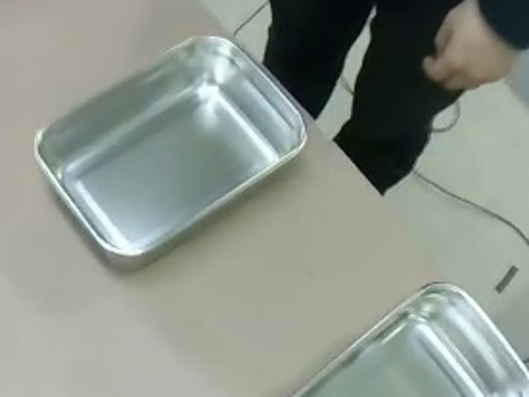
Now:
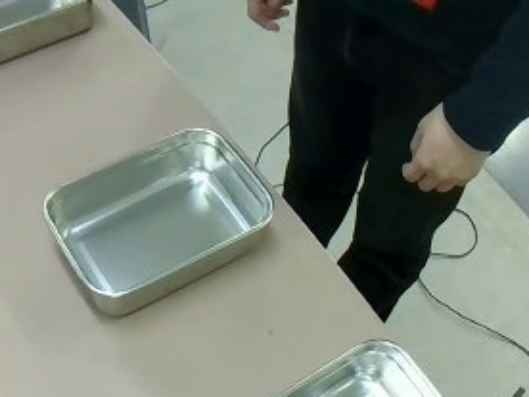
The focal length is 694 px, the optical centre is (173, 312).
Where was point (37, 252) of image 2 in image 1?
[29, 199]
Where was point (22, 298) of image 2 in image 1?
[16, 256]
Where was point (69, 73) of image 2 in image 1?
out of view
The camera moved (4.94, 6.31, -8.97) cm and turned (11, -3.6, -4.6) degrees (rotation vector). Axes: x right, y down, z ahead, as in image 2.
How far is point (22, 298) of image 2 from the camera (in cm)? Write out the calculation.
In image 1: (16, 256)
Lens distortion: small
Corrected for the turn = (16, 256) rotated by (-11, 3.6, 4.6) degrees = (61, 379)
Parallax in y = 379 - 298 = 81 px
Pixels from centre = 379 - 312 = 67 px
Depth = (focal length * move down - pixels from centre * move ahead) / parallax = (694 * 6.31 - 67 * (-8.97)) / 81 = (4379.14 - (-600.99)) / 81 = 4980.13 / 81 = 61.5 cm
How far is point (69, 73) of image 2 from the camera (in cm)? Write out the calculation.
In image 1: out of view, so can't triangulate
Estimated depth: about 74.8 cm
